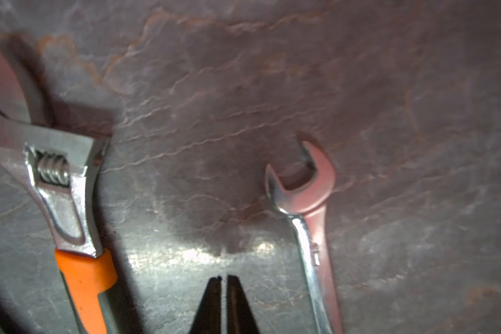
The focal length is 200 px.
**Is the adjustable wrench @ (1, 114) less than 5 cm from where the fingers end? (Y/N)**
N.

